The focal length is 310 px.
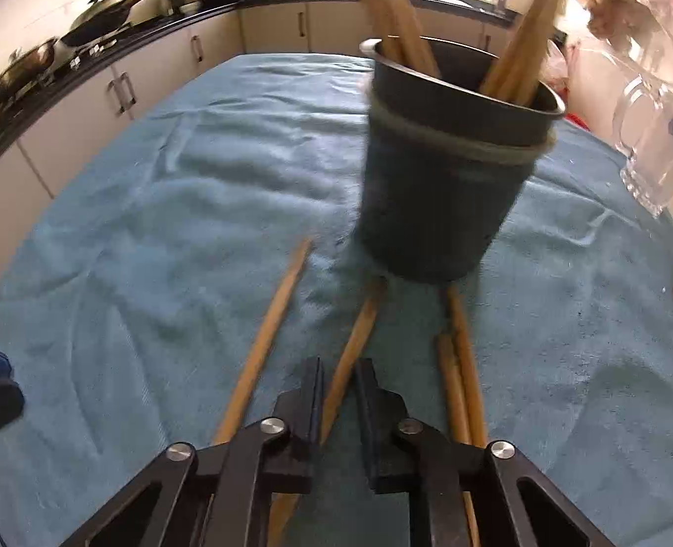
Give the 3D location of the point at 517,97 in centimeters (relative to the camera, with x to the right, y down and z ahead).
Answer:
(7.8, -7.8, 9.8)

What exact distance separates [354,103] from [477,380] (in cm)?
26.5

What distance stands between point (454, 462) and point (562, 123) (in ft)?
1.482

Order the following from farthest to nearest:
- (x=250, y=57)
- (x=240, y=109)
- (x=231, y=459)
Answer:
(x=250, y=57), (x=240, y=109), (x=231, y=459)

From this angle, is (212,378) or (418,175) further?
(212,378)

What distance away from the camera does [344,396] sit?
0.122 metres

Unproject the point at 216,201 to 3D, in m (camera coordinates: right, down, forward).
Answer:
(-0.079, -0.049, 0.187)

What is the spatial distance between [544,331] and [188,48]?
1384mm

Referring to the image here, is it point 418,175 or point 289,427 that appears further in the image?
point 418,175

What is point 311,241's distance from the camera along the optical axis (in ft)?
0.549

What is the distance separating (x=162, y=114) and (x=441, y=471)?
1.301 feet

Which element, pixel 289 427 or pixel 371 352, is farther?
pixel 371 352

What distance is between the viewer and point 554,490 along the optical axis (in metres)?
0.043

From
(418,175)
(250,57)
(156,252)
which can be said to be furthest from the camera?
(250,57)

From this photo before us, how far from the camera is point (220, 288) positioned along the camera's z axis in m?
0.151

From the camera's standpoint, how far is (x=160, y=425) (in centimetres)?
11.0

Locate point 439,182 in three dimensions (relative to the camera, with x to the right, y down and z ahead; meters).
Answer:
(0.037, -0.033, 0.101)

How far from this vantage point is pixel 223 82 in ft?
1.051

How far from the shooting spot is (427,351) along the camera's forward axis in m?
0.133

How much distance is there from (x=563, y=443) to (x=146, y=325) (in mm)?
226

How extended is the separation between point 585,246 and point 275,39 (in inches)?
59.84

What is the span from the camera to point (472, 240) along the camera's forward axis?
12.5 centimetres

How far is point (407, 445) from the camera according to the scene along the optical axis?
71mm
